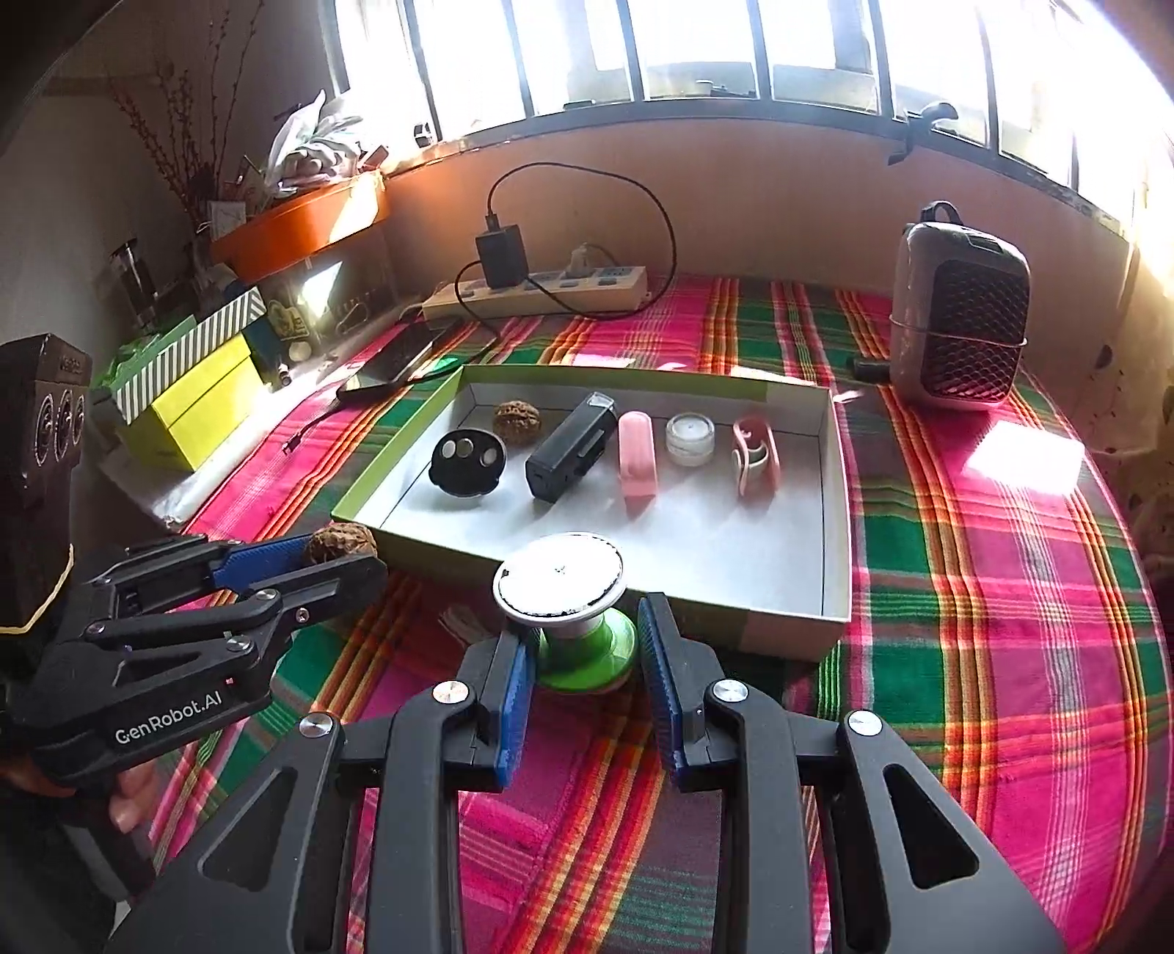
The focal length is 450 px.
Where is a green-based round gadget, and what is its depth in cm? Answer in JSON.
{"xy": [560, 584], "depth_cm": 10.5}
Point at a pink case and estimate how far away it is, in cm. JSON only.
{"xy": [637, 452], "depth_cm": 22.5}
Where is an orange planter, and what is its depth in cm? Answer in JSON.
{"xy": [315, 220], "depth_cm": 39.4}
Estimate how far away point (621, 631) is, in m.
0.120
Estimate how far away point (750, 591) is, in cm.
18.4
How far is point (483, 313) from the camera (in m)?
0.461
